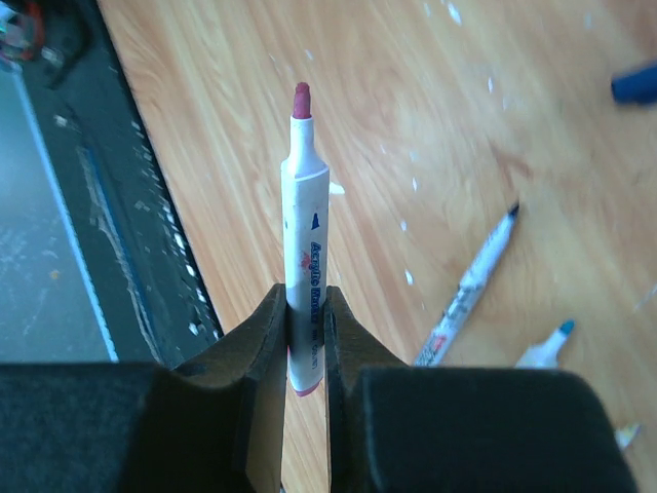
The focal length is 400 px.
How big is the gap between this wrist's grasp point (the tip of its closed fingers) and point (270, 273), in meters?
0.102

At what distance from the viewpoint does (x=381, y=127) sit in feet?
0.668

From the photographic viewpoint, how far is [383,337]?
0.695 ft

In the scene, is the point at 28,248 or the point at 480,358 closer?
the point at 480,358

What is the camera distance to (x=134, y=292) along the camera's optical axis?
12.33 inches

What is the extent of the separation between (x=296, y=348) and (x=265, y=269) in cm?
12.8

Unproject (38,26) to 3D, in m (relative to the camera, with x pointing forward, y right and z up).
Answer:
(0.345, -0.250, 0.190)

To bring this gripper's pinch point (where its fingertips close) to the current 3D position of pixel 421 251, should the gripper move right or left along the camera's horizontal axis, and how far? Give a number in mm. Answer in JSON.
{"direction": "right", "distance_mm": 54}

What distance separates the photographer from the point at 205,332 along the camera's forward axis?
281 millimetres

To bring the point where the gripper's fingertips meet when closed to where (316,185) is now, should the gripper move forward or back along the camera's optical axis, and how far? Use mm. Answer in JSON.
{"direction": "back", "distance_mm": 56}

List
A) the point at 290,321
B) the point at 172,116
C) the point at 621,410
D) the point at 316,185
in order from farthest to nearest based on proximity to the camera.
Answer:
the point at 172,116 > the point at 621,410 > the point at 290,321 > the point at 316,185

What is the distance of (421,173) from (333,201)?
5.1 cm

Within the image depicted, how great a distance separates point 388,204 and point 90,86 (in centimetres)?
27.5

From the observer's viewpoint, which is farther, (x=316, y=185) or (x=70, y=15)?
(x=70, y=15)

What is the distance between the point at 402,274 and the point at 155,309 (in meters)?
0.200

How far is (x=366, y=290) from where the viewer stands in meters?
0.215

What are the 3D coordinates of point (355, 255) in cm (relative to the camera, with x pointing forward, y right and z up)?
(21.6, 1.6, -0.6)

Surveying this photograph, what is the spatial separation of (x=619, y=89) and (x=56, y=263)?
1.406ft

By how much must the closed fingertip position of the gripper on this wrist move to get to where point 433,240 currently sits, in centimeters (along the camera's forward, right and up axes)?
(4.5, 5.9, 2.1)

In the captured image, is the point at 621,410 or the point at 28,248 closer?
the point at 621,410

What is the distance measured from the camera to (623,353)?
0.159 m

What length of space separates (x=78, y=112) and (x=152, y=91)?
92mm

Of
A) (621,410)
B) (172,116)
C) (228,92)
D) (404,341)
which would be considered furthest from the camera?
(172,116)

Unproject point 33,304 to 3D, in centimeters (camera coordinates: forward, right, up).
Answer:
(39.9, -29.5, -6.1)

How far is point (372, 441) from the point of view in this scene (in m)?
0.032

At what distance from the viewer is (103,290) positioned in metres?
0.334

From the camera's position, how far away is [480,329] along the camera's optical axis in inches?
7.34
